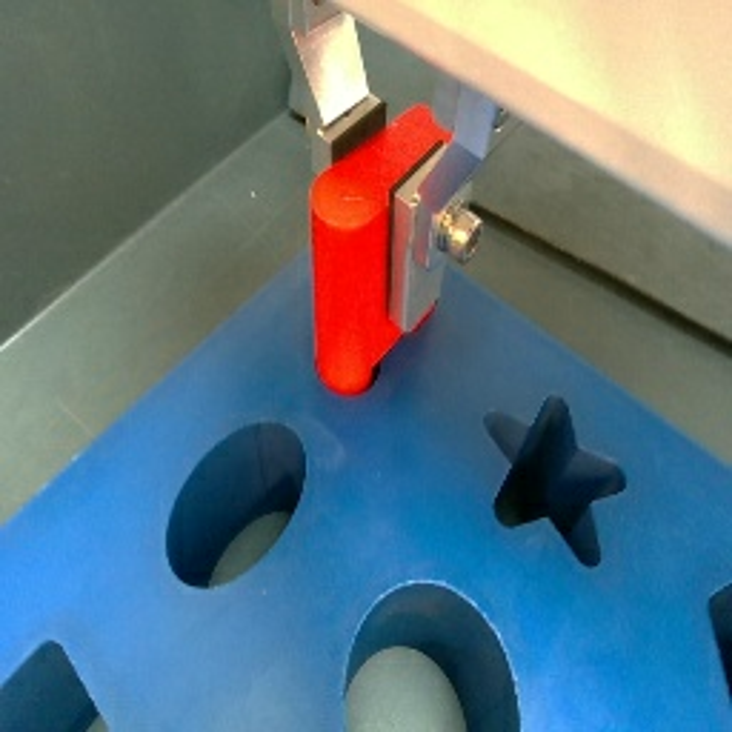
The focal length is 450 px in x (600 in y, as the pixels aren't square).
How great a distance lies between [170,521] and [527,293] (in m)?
0.210

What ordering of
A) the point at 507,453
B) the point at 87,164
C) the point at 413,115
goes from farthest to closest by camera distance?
the point at 87,164
the point at 507,453
the point at 413,115

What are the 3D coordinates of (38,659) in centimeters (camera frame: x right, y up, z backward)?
(-8.0, -5.5, -11.1)

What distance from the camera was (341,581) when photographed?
12.0 centimetres

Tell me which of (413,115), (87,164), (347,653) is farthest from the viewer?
(87,164)

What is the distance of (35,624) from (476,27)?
0.468 ft

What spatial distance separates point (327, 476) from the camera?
0.447ft

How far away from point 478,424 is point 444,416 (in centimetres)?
1.2

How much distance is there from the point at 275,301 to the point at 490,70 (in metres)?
0.113

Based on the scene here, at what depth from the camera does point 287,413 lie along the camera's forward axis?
14.7cm

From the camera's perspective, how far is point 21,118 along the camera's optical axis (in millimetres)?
207

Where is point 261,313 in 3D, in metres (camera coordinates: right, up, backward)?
(-0.036, 0.015, -0.168)

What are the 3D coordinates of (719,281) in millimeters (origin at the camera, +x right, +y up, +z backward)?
(193, 34, -236)

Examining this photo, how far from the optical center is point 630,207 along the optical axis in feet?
0.819

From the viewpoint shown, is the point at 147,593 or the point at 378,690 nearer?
the point at 147,593

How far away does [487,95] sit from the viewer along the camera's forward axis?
3.02 inches

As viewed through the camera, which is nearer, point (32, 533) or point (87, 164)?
point (32, 533)

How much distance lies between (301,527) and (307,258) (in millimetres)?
90

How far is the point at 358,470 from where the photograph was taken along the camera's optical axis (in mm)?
138

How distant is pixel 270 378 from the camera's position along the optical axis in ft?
0.505

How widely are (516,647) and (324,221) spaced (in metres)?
0.096

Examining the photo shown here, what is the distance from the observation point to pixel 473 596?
0.121 meters
